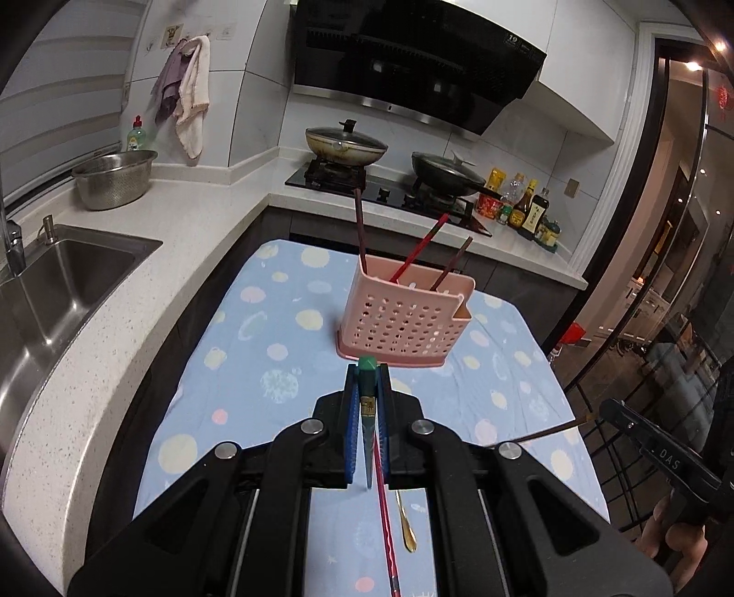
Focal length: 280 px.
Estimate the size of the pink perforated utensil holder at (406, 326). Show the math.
Physical size ≈ 15.7 cm
Opposite edges: (395, 365), (417, 264)
Size in pixels = sqrt((417 - 395)^2 + (365 - 264)^2) = 103 px
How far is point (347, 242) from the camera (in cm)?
86.0
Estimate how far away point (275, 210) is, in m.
0.781
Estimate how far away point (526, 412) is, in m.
0.408
